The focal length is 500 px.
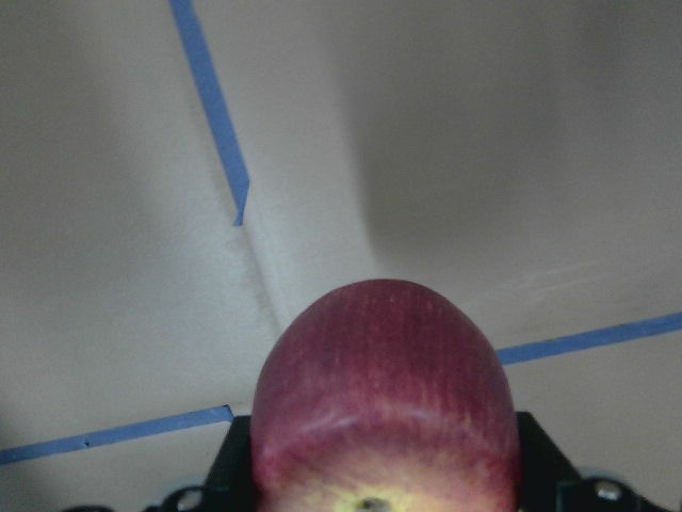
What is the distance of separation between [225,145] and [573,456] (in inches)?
9.57

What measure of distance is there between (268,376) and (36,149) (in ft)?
0.568

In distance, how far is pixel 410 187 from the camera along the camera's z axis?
22.0 cm

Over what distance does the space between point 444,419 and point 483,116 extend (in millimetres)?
143

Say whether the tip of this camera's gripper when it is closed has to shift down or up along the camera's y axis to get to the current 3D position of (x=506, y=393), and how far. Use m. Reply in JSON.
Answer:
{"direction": "up", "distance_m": 0.024}

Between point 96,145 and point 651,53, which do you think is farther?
point 96,145

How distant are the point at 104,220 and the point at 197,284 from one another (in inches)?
2.06

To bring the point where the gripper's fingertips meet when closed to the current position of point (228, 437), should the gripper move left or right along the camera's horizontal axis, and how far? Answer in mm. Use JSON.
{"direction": "left", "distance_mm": 43}

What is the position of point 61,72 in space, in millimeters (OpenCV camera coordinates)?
(-120, -79, 211)

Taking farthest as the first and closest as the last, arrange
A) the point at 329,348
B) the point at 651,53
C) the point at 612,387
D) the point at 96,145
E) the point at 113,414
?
the point at 113,414 → the point at 612,387 → the point at 96,145 → the point at 651,53 → the point at 329,348

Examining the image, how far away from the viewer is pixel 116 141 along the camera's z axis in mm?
221

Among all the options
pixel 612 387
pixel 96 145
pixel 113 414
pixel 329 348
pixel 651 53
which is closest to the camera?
pixel 329 348

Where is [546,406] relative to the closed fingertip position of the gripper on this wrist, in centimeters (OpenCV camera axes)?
(9.4, 2.1, 9.9)

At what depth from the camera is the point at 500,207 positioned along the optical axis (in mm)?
221

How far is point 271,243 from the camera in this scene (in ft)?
0.768

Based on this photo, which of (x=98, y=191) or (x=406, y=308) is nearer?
(x=406, y=308)

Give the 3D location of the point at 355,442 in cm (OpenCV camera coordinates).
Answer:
(0.3, 3.9, 10.5)

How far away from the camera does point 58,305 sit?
0.833ft

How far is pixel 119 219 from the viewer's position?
9.22 inches

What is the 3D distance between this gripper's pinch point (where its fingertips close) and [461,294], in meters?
0.098

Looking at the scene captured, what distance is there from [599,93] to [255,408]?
18.1cm

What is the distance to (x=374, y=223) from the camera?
0.227m

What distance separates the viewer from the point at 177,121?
0.707ft

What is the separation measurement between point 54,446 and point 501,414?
0.920 feet

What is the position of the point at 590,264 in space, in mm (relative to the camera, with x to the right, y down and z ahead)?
(114, 4, 229)

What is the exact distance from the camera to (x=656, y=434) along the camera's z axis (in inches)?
10.30
